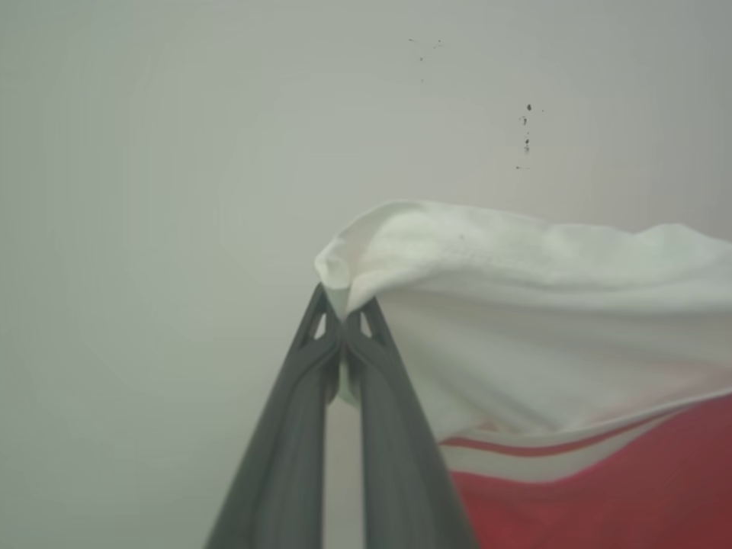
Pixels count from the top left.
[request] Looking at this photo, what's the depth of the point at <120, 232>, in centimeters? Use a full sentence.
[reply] The estimated depth of the point at <120, 232> from the camera is 32 centimeters.
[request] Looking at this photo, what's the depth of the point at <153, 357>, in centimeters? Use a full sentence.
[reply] The estimated depth of the point at <153, 357> from the camera is 33 centimeters.
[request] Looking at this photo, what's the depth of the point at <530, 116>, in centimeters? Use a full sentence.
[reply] The estimated depth of the point at <530, 116> from the camera is 33 centimeters.
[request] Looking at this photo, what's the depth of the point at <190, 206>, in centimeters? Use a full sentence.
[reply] The estimated depth of the point at <190, 206> from the camera is 32 centimeters.
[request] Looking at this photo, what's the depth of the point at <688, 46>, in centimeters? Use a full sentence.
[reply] The estimated depth of the point at <688, 46> from the camera is 36 centimeters.
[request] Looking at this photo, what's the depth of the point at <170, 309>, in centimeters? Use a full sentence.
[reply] The estimated depth of the point at <170, 309> from the camera is 33 centimeters.
